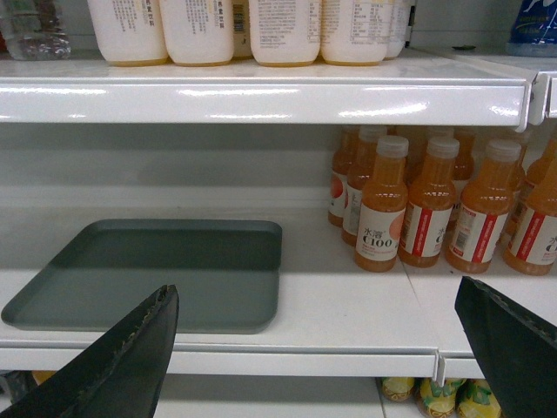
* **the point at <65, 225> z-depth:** 65cm
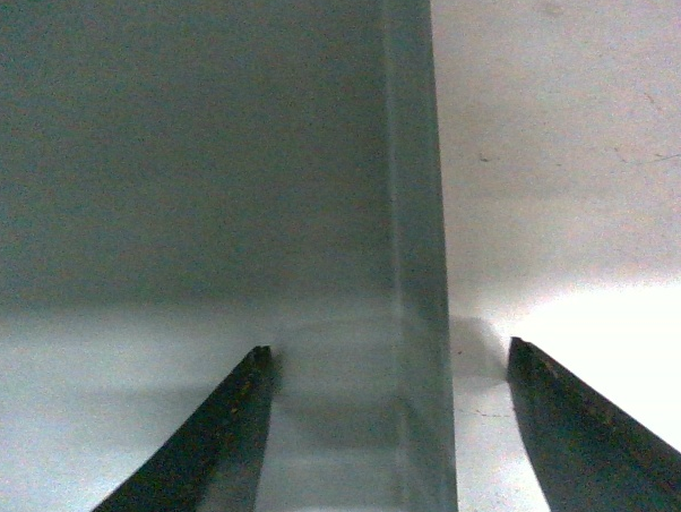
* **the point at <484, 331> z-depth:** 10cm
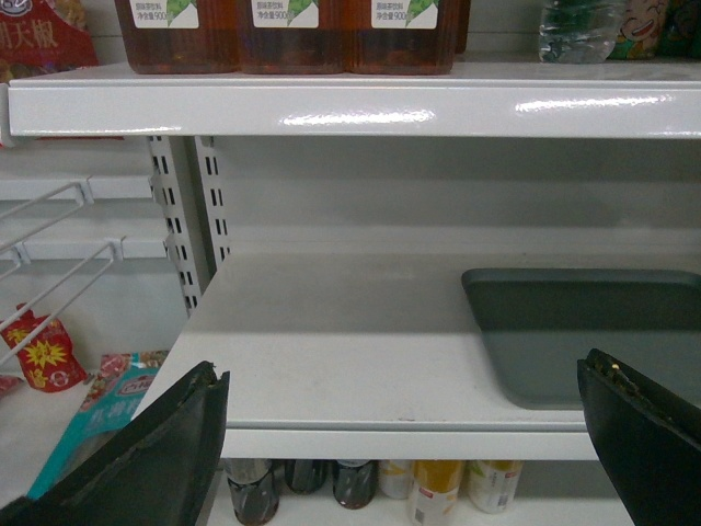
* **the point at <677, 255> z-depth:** 71cm
